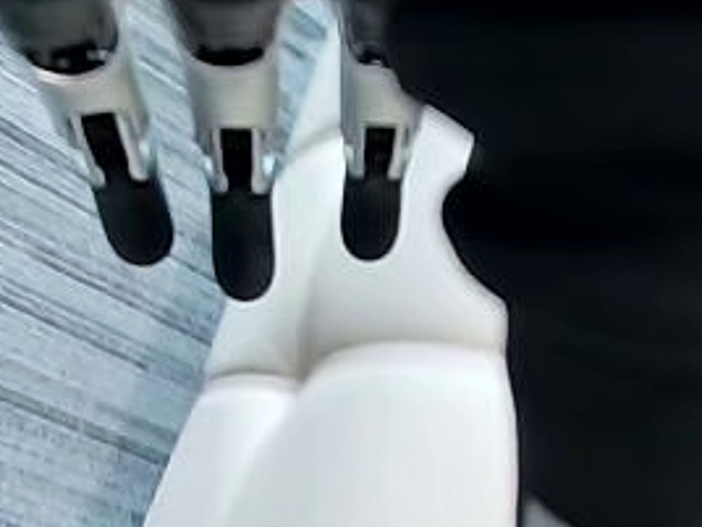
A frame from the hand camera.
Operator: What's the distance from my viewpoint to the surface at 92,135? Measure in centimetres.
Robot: 15 centimetres
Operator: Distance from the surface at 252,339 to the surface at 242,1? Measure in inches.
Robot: 17 inches
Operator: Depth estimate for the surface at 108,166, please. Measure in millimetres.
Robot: 157 millimetres
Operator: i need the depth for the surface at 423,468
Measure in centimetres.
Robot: 33 centimetres
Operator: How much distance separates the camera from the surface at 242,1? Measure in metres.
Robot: 0.09 metres
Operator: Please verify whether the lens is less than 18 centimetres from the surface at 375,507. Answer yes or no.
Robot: No
